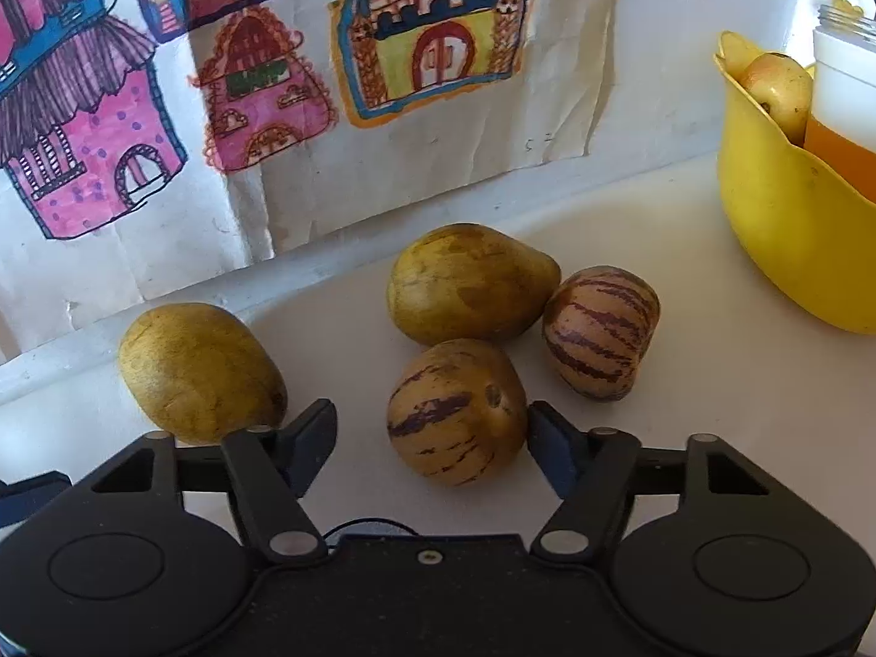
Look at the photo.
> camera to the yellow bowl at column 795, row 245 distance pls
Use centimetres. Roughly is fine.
17 cm
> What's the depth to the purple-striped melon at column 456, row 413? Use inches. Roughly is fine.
5 in
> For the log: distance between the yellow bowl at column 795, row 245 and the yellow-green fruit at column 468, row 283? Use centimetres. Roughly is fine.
17 cm
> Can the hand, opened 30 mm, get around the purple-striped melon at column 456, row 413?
no
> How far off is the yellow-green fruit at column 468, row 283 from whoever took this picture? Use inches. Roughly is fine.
6 in
